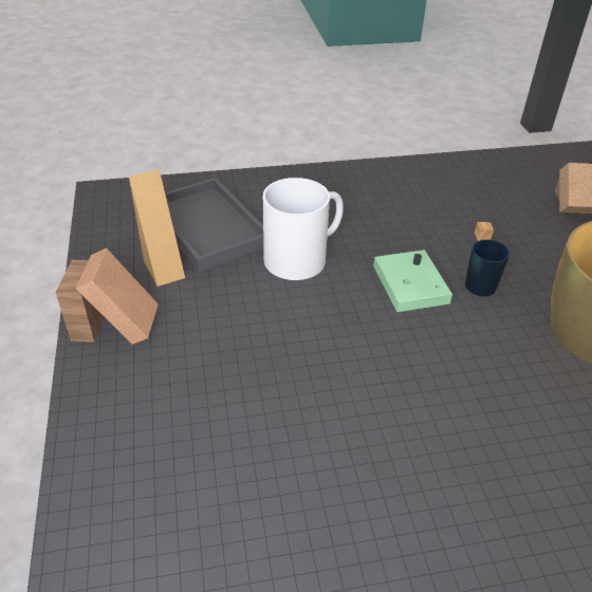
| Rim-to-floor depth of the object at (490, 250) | 6.2 centimetres |
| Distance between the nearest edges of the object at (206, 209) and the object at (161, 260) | 1.7 centimetres |
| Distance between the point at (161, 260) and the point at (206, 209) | 16.8 centimetres |
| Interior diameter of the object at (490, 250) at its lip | 4.7 centimetres |
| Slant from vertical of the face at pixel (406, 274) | 89 degrees |
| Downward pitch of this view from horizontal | 42 degrees |
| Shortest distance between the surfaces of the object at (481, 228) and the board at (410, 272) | 10.3 centimetres |
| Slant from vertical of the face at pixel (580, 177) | 50 degrees |
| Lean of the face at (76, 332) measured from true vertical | 0 degrees |
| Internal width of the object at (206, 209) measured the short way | 10.8 centimetres |
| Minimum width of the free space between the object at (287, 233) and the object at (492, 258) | 19.0 centimetres |
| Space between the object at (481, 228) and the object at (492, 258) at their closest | 8.4 centimetres |
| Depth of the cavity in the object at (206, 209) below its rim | 1.5 centimetres |
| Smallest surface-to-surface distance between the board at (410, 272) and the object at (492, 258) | 3.5 centimetres |
